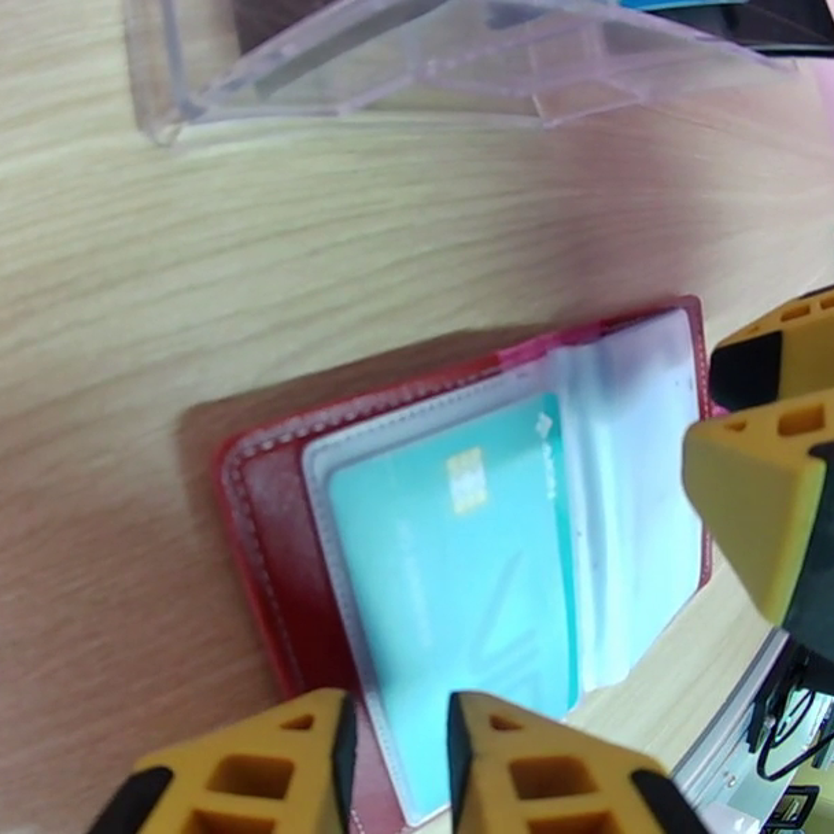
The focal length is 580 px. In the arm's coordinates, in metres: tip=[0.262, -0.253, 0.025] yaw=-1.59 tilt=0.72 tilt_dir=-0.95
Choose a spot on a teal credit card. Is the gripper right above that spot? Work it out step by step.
Teal credit card: pixel (456, 578)
Where the gripper would land: (372, 688)
Gap right in the picture ~ 0.019 m
Gap up in the picture ~ 0.018 m
Picture right, in the arm's axes = (cos(yaw), sin(yaw)) = (cos(-1.59), sin(-1.59)) = (-0.019, -1.000)
Picture up, in the arm's axes = (-sin(yaw), cos(yaw)) = (1.000, -0.019)
Move = gap right * picture right + gap up * picture up = 0.019 * (-0.019, -1.000) + 0.018 * (1.000, -0.019) = (0.018, -0.019) m
New position = tip + move = (0.262, -0.253) + (0.018, -0.019) = (0.280, -0.272) m
Length of the move = sqrt(0.018**2 + (-0.019)**2) = 0.026 m
Lined up (within 0.02 m)? 0.026 >= 0.02, so no
